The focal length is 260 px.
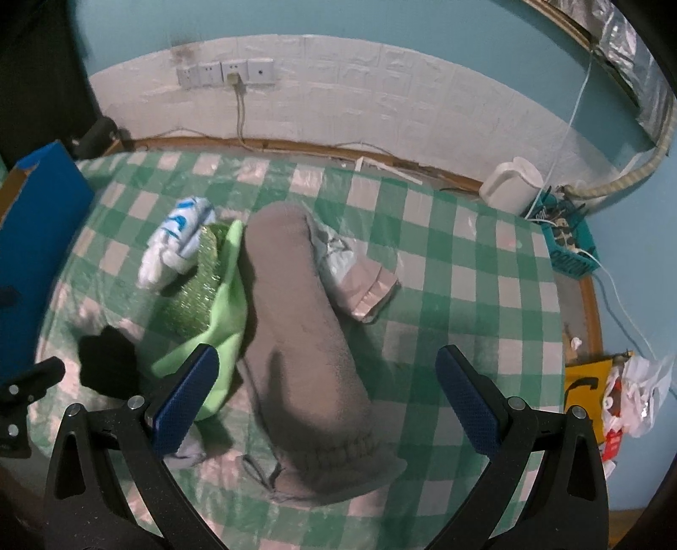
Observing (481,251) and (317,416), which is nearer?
(317,416)

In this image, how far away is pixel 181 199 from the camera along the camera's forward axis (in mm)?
246

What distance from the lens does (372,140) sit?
2.436 ft

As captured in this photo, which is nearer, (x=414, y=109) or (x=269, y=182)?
(x=269, y=182)

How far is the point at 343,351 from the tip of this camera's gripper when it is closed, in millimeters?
11

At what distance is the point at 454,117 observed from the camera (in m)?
0.595

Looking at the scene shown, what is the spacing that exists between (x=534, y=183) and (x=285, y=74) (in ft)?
2.492

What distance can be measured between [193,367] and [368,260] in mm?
155

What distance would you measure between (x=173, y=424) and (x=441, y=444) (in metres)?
0.208

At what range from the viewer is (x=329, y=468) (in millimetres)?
107

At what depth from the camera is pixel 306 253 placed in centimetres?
16.1

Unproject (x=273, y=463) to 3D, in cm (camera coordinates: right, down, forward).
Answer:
(-4.1, 14.5, 15.9)

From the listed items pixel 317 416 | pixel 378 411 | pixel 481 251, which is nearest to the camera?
pixel 317 416

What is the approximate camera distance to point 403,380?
20.0cm

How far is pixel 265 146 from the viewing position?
80.9 cm

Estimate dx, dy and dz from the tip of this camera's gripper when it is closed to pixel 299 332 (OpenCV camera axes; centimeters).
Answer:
(-1.6, -0.5, 1.1)

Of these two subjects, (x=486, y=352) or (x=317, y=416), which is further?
(x=486, y=352)

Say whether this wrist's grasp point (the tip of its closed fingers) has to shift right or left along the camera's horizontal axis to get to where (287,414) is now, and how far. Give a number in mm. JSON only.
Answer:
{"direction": "left", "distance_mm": 22}

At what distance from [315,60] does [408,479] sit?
83.1 cm

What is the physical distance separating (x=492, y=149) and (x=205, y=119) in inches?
38.36

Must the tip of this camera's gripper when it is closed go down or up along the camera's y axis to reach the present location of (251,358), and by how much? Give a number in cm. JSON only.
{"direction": "down", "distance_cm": 2.0}

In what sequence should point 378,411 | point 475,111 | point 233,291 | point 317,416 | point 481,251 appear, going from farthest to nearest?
point 475,111 > point 481,251 > point 378,411 > point 233,291 > point 317,416

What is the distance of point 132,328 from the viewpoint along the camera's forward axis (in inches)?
7.44

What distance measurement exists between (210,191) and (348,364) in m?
0.226

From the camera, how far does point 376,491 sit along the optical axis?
0.498ft

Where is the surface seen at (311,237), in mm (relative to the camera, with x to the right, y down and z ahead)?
(-11, -25, 179)

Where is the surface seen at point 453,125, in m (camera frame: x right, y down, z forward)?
(0.377, -0.441, 0.620)
